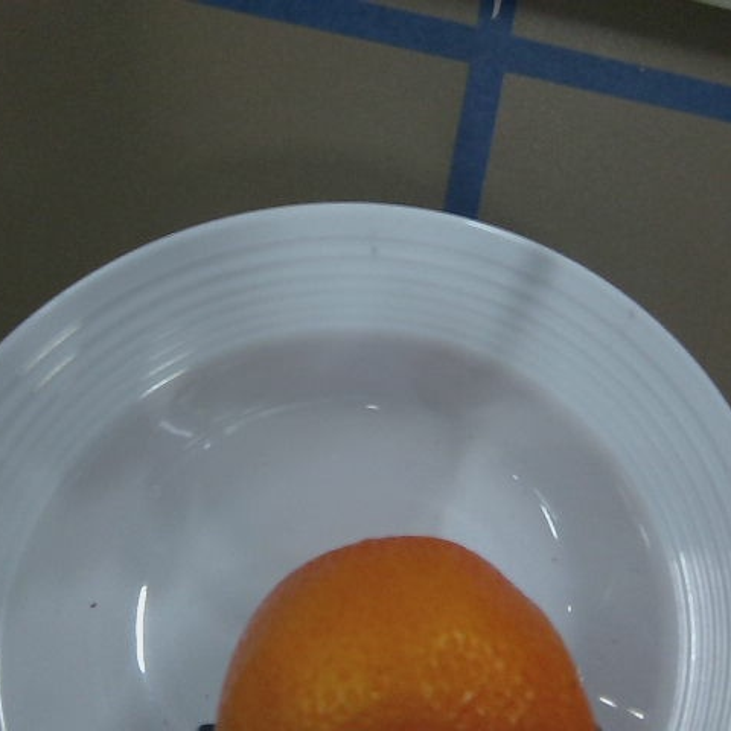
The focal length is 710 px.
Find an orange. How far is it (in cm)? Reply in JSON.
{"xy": [399, 632], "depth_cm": 12.5}
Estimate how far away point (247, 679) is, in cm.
13.1
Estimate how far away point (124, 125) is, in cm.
18.6
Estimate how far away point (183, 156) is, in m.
0.19
